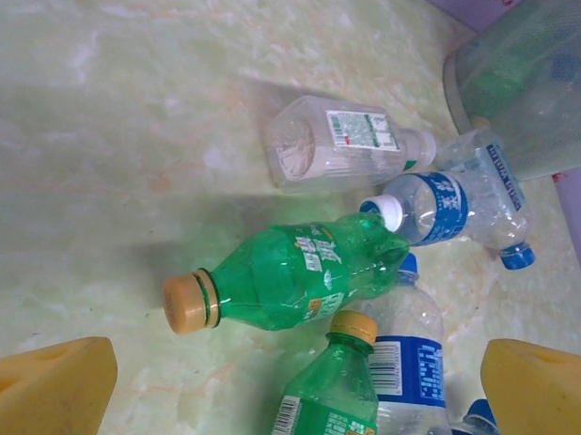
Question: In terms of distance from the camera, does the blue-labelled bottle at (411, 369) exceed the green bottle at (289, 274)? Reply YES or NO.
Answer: YES

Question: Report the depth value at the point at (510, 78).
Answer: 41.5 cm

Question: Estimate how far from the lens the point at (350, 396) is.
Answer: 20.3 cm

